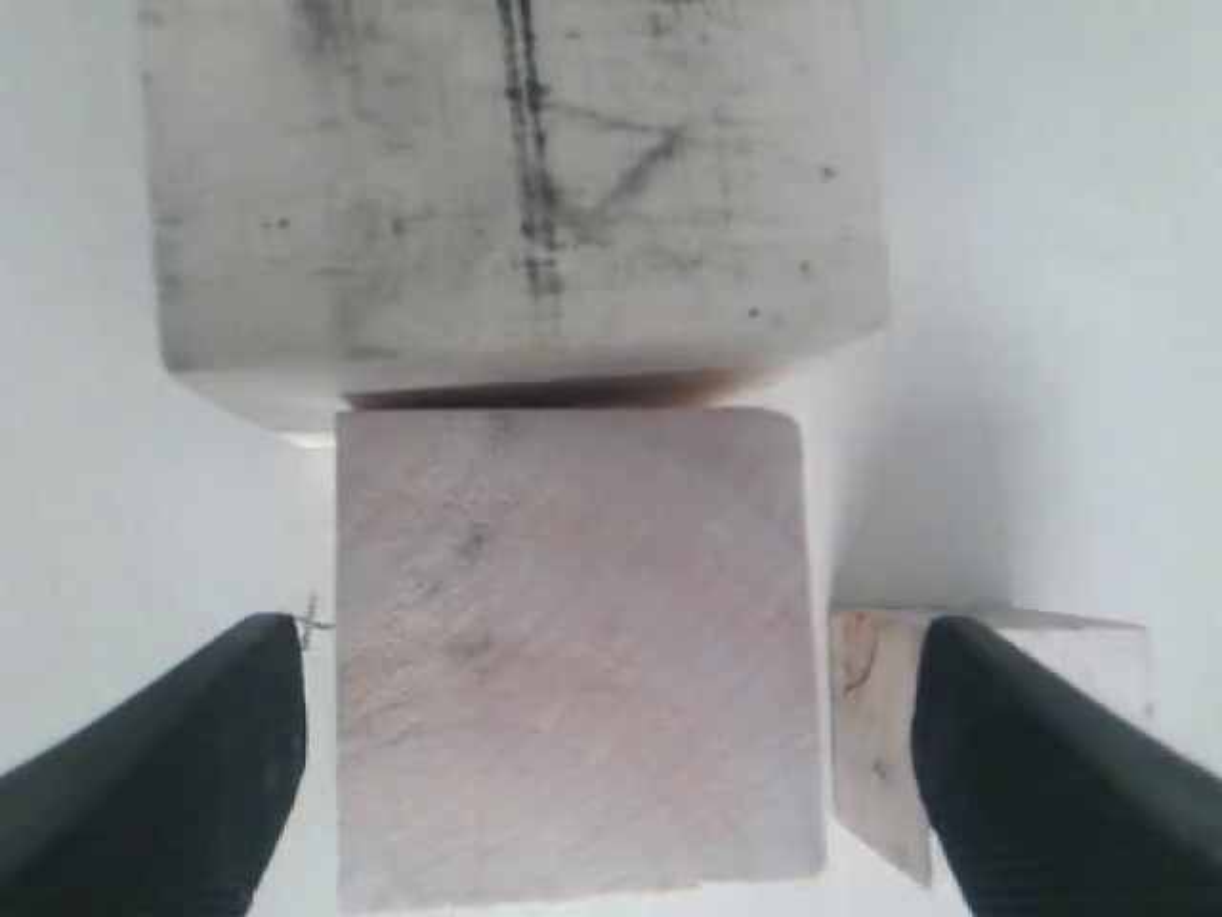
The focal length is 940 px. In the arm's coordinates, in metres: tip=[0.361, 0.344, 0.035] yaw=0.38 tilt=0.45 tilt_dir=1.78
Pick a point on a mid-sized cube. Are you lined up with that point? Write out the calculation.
Mid-sized cube: pixel (571, 658)
Where the gripper would land: (603, 672)
Gap right in the image: about -0.005 m
Gap up in the image: about 0.003 m
Image right, in the arm's axes = (cos(yaw), sin(yaw)) = (cos(0.38), sin(0.38)) = (0.929, 0.371)
Image up, in the arm's axes = (-sin(yaw), cos(yaw)) = (-0.371, 0.929)
Move = gap right * image right + gap up * image up = -0.005 * (0.929, 0.371) + 0.003 * (-0.371, 0.929) = (-0.006, 0.001) m
Target = tip + move = (0.361, 0.344) + (-0.006, 0.001) = (0.355, 0.345) m
Distance to move = sqrt((-0.006)^2 + 0.001^2) = 0.006 m
Lined up (within 0.02 m)? 0.006 < 0.02, so yes
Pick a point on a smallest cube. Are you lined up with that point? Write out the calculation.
Smallest cube: pixel (869, 736)
Where the gripper would land: (603, 672)
Gap right in the image: about 0.050 m
Gap up in the image: about -0.018 m
Image right, in the arm's axes = (cos(yaw), sin(yaw)) = (cos(0.38), sin(0.38)) = (0.929, 0.371)
Image up, in the arm's axes = (-sin(yaw), cos(yaw)) = (-0.371, 0.929)
Move = gap right * image right + gap up * image up = 0.050 * (0.929, 0.371) + (-0.018) * (-0.371, 0.929) = (0.053, 0.002) m
Target = tip + move = (0.361, 0.344) + (0.053, 0.002) = (0.414, 0.346) m
Distance to move = sqrt(0.053^2 + 0.002^2) = 0.053 m
Lined up (within 0.02 m)? 0.053 >= 0.02, so no
